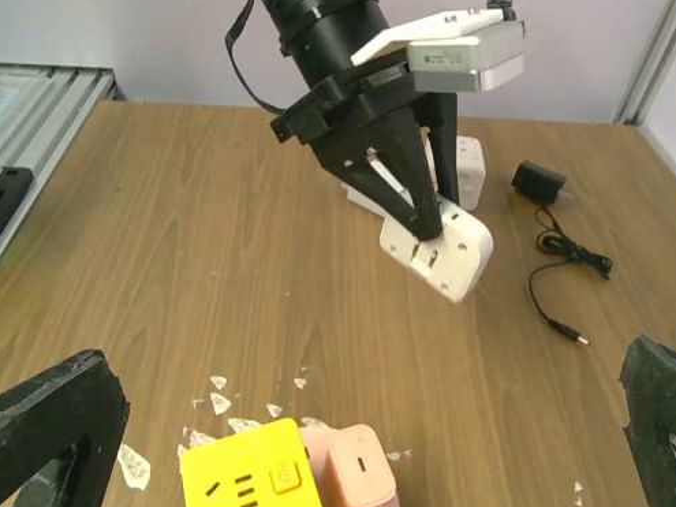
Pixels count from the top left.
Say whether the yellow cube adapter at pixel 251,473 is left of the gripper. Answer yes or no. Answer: yes
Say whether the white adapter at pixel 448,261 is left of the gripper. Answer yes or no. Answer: no
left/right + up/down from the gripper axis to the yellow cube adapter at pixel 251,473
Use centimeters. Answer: left 5.8 cm, then down 16.2 cm
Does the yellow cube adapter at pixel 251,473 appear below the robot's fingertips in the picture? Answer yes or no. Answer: yes
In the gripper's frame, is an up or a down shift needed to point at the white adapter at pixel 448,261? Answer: down
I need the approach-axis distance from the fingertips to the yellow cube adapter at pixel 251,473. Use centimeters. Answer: 9.9 cm
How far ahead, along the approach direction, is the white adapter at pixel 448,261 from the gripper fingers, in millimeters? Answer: 185 mm
